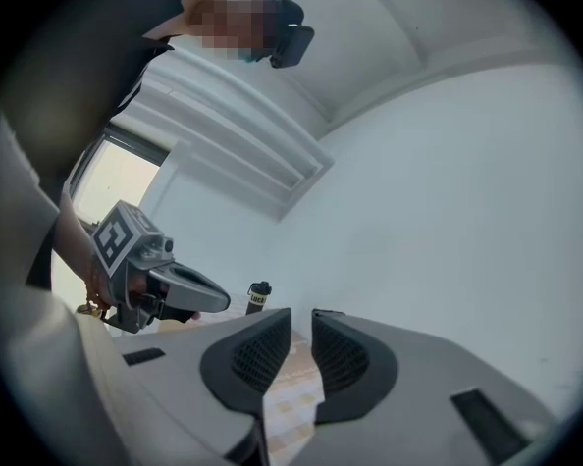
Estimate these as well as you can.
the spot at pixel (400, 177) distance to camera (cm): 56.7
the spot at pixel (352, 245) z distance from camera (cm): 65.6
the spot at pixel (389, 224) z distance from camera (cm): 54.7
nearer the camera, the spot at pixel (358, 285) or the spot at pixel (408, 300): spot at pixel (408, 300)
